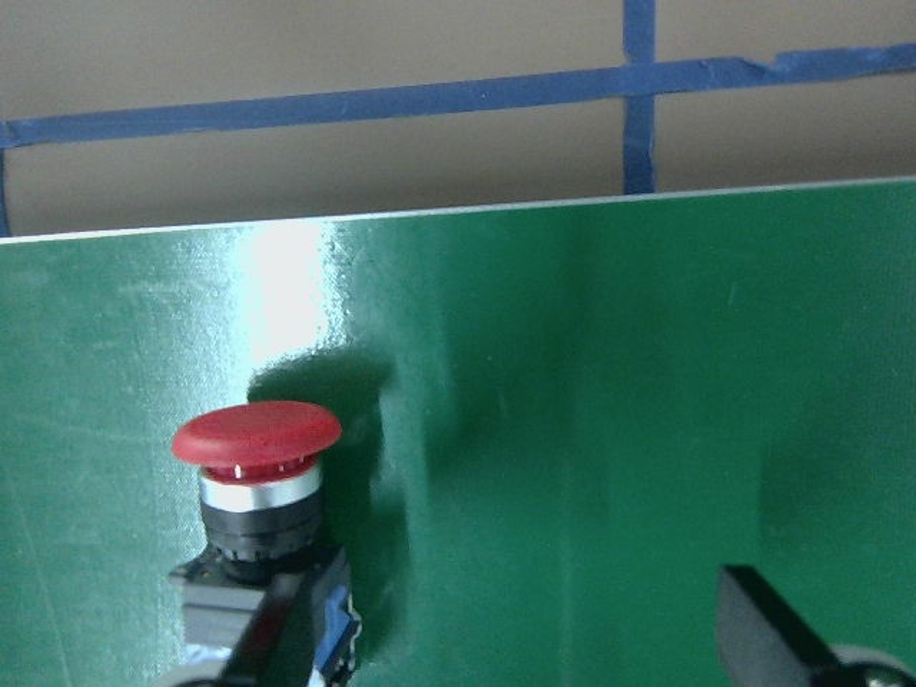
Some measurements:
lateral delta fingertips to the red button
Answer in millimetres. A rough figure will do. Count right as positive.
-57
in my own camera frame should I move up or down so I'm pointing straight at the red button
up
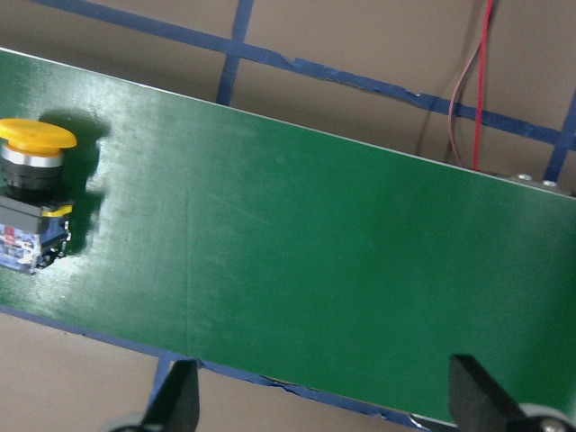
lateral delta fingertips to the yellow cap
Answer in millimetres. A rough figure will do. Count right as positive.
-146
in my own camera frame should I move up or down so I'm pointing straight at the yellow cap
up
